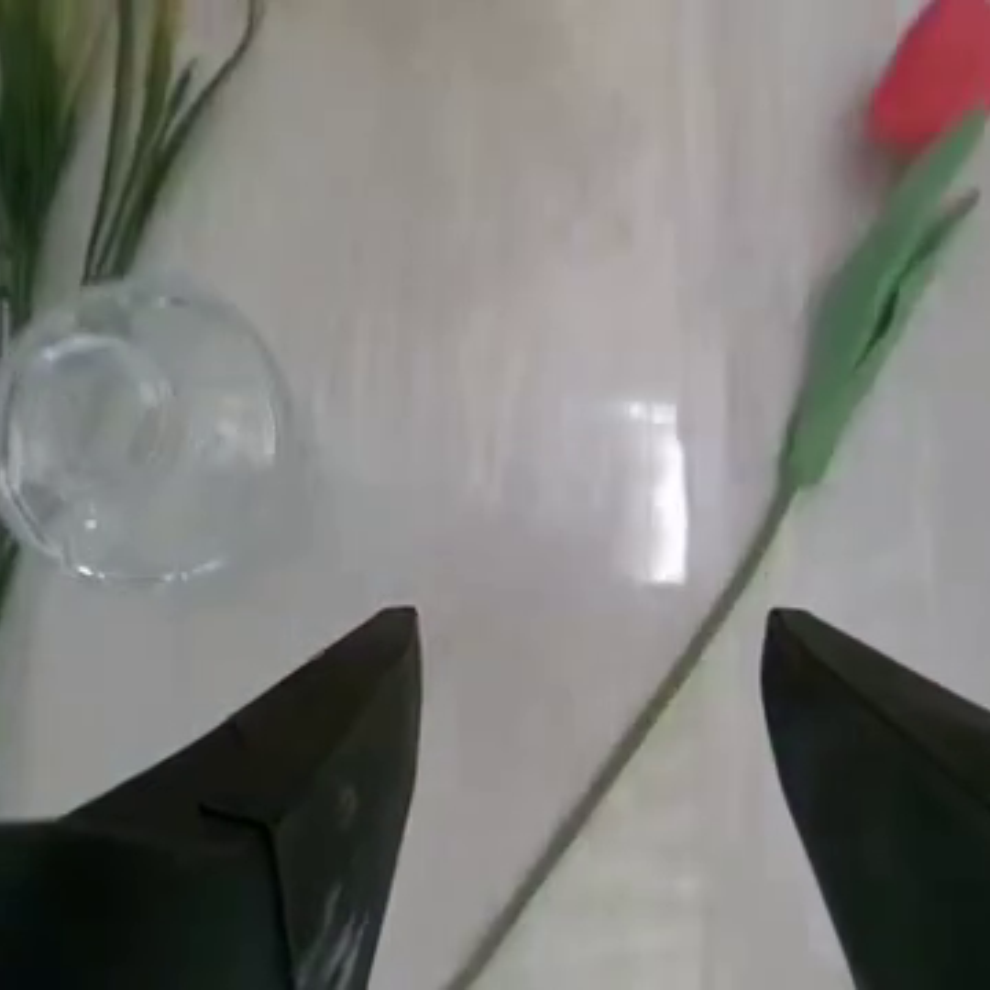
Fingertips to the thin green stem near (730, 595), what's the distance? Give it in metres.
0.169 metres

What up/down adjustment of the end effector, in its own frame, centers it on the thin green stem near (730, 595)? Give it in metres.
down by 0.066 metres

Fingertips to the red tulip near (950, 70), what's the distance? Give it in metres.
0.228 metres

